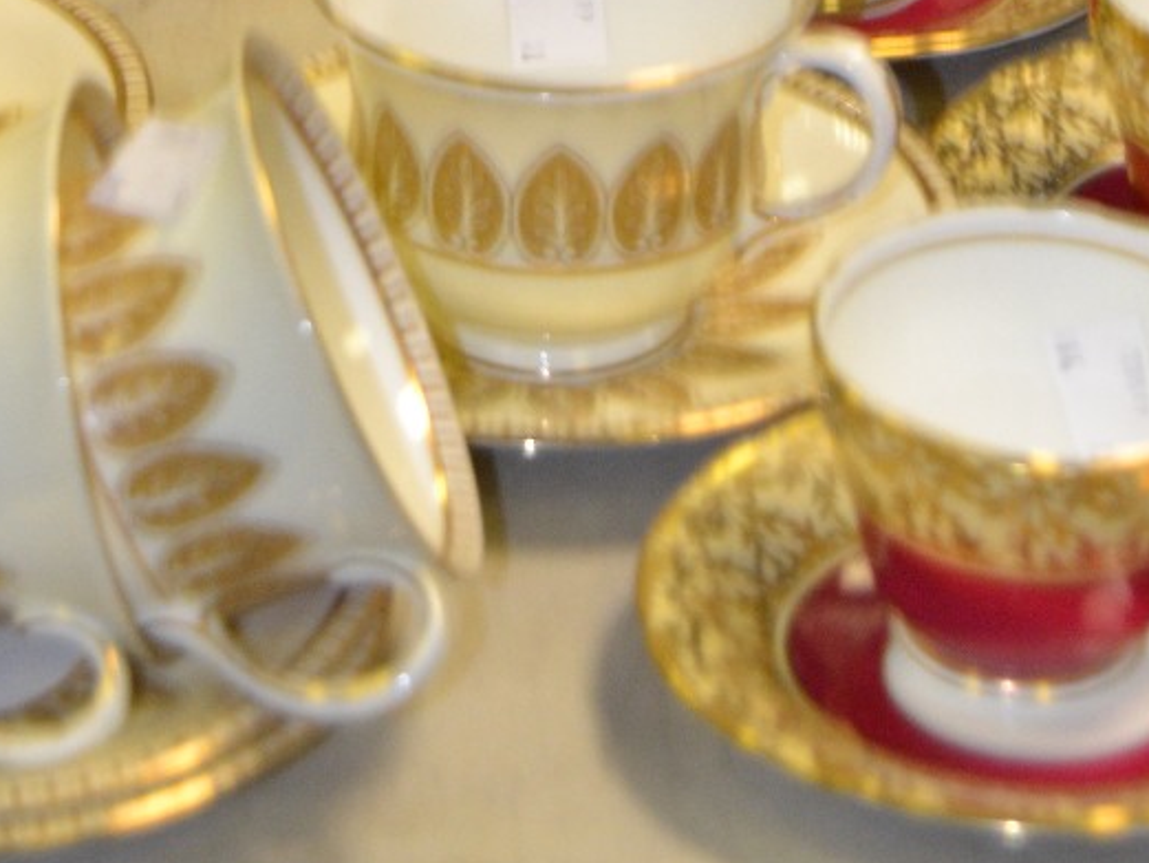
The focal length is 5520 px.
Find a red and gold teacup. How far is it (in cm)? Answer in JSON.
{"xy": [1055, 449], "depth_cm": 84.1}
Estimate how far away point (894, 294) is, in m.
0.855
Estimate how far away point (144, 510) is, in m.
0.795
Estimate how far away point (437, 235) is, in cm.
88.0
